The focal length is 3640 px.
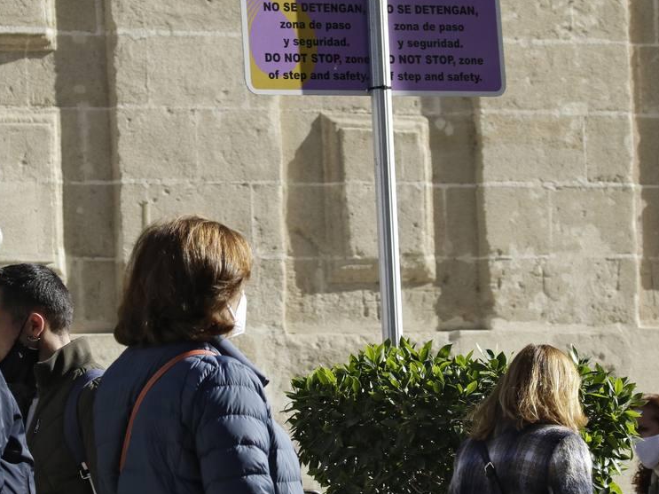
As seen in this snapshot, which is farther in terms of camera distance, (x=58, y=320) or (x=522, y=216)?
(x=522, y=216)

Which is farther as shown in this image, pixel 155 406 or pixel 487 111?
pixel 487 111

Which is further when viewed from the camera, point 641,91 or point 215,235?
point 641,91

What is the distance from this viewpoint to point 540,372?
31.3 ft

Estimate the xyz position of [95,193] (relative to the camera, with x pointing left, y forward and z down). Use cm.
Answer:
(120, 1863, -27)

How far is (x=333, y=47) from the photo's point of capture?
11434mm

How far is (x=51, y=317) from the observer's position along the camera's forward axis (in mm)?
10258

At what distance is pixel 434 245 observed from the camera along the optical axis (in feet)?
63.8

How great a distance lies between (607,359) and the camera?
63.8ft

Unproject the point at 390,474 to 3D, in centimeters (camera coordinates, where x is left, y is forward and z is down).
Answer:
(-18, 1042, 65)

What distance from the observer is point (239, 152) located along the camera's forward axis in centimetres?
1882

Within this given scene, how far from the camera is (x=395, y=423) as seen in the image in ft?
34.1

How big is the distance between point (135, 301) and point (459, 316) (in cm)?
1179

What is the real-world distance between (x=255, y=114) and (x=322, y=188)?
555 mm

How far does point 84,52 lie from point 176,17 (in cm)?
53

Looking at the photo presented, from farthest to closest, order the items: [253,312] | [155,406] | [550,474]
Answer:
[253,312] > [550,474] > [155,406]

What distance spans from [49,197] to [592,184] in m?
3.23

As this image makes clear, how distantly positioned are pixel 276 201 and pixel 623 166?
86.5 inches

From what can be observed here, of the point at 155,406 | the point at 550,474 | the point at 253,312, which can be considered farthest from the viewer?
the point at 253,312

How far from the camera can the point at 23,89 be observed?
18471 millimetres

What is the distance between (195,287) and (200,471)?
1.62 ft

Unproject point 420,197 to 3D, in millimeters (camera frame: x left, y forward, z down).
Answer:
(-486, 19375, -264)

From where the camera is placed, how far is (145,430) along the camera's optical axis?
747 cm
